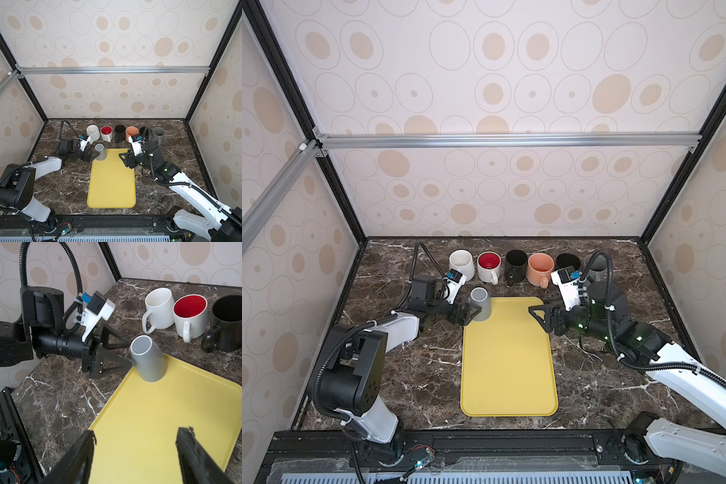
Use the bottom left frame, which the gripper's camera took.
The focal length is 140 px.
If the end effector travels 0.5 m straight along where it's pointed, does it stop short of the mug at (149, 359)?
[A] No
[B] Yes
[A]

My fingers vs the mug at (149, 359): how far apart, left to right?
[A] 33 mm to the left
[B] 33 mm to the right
[B]

